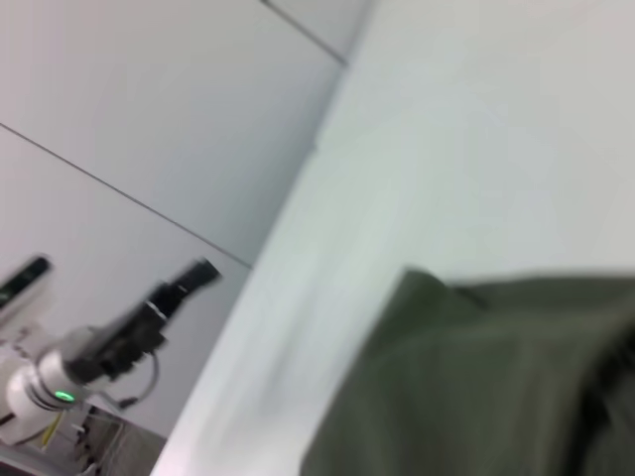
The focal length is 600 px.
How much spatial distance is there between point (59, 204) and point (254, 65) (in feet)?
1.313

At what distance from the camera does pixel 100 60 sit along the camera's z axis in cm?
95.7

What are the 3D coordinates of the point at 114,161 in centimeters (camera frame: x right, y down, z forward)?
(-34.8, -13.3, 101.0)

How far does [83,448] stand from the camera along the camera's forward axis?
4139mm

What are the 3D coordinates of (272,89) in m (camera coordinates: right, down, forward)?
(-0.088, -0.261, 1.043)

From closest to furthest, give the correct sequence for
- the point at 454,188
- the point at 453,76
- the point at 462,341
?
the point at 462,341 < the point at 454,188 < the point at 453,76

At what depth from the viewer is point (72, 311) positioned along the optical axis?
3.470 ft

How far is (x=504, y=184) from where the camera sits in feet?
1.603

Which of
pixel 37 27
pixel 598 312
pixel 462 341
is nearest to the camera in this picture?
pixel 598 312

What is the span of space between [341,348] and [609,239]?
28.5 cm

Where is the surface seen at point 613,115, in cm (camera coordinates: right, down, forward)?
(20.0, -8.6, 41.7)

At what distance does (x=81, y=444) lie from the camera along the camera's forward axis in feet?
13.630

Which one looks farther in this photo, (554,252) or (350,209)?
(350,209)

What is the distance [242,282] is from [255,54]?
409mm

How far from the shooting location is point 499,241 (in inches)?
18.01

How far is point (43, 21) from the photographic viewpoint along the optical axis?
0.918 m

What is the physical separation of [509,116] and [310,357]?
308 millimetres

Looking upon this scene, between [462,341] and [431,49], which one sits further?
[431,49]

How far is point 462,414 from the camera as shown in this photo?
14.14 inches

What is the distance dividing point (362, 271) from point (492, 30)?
29.1cm

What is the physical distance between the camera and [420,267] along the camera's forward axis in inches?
21.02

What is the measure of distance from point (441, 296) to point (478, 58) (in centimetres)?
31.5

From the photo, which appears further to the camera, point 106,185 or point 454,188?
point 106,185
